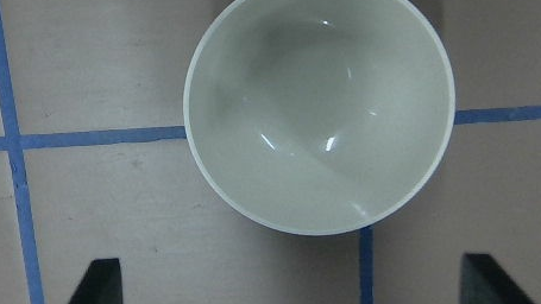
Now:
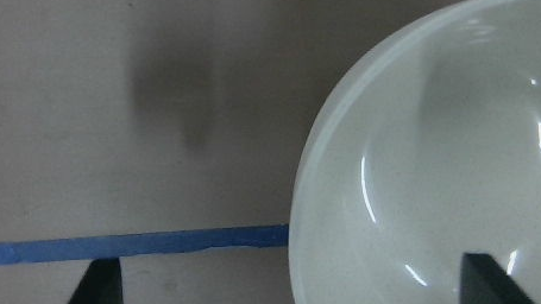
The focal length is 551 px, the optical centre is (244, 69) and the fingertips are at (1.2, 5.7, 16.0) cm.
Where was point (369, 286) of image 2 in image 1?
[245, 156]
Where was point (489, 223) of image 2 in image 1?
[318, 117]
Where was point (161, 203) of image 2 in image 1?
[128, 110]
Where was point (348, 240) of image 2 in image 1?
[230, 130]
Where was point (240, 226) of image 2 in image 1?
[179, 125]
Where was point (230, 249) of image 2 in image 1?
[173, 140]
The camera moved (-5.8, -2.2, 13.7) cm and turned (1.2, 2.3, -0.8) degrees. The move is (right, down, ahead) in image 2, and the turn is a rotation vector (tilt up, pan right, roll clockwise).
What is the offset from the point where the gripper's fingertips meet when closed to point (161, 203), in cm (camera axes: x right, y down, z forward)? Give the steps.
Same point in image 1: (128, 110)
Lens distortion: small
Without the rotation = (128, 110) rotated by (-1.2, -2.3, 0.8) degrees = (104, 120)
Shift in y = 120 - 203 = -83 px
Pixels from centre = 120 - 69 = 51 px
Depth = (focal length * move down - pixels from centre * move ahead) / shift = (551 * (-2.2) - 51 * 13.7) / (-83) = (-1212.2 - 698.7) / (-83) = -1910.9 / (-83) = 23.0 cm
Right of the camera = (x - centre x) * depth / focal length = (161 - 244) * 23.0 / 551 = -3.5 cm
Down from the camera = (y - centre y) * depth / focal length = (203 - 69) * 23.0 / 551 = 5.6 cm
Offset = (right, down, depth) - fingertips = (-3.5, 5.6, 23.0) - (1.2, 5.7, 16.0) = (-4.7, -0.1, 7.0) cm
Between the fingers? no
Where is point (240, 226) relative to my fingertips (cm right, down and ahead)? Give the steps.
Same point in image 1: (179, 125)
Lens distortion: small
Without the rotation = (179, 125) rotated by (-1.2, -2.3, 0.8) degrees = (155, 136)
Shift in y = 136 - 226 = -90 px
Pixels from centre = 136 - 69 = 67 px
Depth = (focal length * move down - pixels from centre * move ahead) / shift = (551 * (-2.2) - 67 * 13.7) / (-90) = (-1212.2 - 917.9) / (-90) = -2130.1 / (-90) = 23.7 cm
Right of the camera = (x - centre x) * depth / focal length = (240 - 244) * 23.7 / 551 = -0.2 cm
Down from the camera = (y - centre y) * depth / focal length = (226 - 69) * 23.7 / 551 = 6.8 cm
Offset = (right, down, depth) - fingertips = (-0.2, 6.8, 23.7) - (1.2, 5.7, 16.0) = (-1.4, 1.1, 7.7) cm
Between the fingers? no
